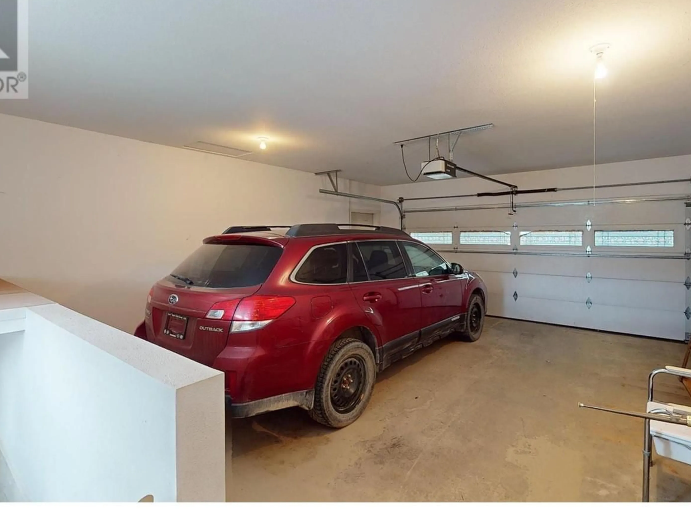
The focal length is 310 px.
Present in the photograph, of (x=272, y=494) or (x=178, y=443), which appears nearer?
(x=178, y=443)

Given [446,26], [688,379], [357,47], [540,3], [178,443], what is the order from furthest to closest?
1. [688,379]
2. [357,47]
3. [446,26]
4. [540,3]
5. [178,443]

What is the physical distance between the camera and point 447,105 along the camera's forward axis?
2464 mm

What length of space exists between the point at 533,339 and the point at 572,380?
130 cm

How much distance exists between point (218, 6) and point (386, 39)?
33.2 inches

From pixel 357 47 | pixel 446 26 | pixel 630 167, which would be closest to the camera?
pixel 446 26

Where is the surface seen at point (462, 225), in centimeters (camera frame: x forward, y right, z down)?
(579, 238, -69)

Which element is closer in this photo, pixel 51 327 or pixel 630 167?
pixel 51 327

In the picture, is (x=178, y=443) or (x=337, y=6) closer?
(x=178, y=443)

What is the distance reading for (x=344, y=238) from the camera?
105 inches

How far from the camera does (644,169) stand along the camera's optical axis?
3799 millimetres

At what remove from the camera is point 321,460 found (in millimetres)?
2185

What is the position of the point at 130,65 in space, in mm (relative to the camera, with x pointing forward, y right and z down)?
(2215, -1382, -1304)

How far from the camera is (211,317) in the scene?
7.03ft

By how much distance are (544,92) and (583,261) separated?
141 inches

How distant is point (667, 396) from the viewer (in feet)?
8.39

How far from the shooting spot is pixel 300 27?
161cm

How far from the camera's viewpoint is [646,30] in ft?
4.35

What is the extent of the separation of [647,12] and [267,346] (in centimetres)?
277

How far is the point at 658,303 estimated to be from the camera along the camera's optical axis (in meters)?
3.89

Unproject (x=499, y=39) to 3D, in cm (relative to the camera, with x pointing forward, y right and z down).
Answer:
(153, 88, -124)

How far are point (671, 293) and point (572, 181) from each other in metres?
2.11

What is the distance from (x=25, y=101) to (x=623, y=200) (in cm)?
694
